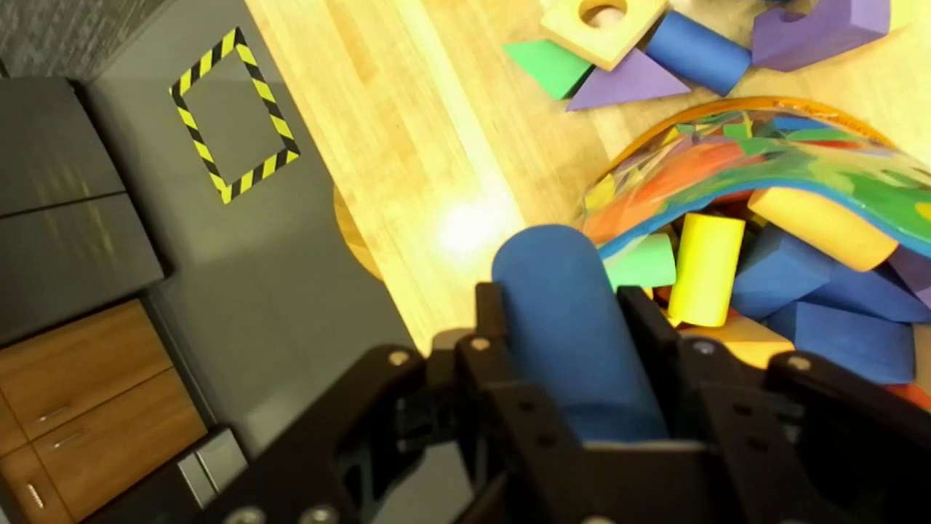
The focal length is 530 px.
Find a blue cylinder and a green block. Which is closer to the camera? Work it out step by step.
Blue cylinder: pixel (689, 49), depth ≈ 42.1 cm
Green block: pixel (554, 66), depth ≈ 46.4 cm
Depths: 42.1 < 46.4
Closer: blue cylinder
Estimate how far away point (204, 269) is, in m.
2.201
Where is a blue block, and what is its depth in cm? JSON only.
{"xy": [783, 270], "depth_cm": 34.2}
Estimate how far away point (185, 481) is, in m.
2.232
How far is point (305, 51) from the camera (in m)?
0.609
